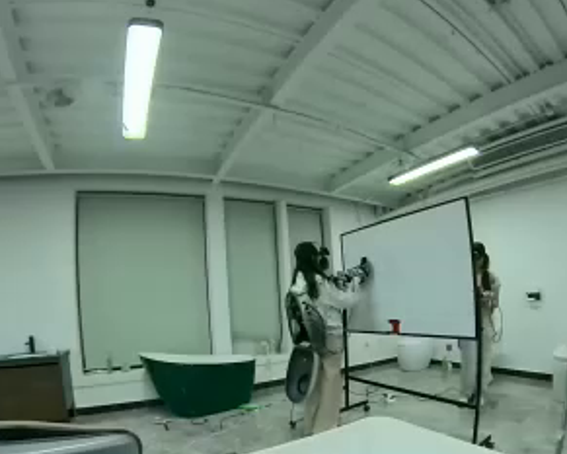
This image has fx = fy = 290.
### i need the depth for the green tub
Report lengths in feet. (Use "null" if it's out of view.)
Looks like 9.7 feet.

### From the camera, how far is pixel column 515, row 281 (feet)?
Roughly 13.0 feet from the viewpoint.

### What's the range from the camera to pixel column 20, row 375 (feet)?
Roughly 7.2 feet.

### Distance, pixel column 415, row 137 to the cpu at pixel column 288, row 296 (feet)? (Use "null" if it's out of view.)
null

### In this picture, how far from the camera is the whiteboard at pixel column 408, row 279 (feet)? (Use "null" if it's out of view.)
It's about 8.0 feet away.

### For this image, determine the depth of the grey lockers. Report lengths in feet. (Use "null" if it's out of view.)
null

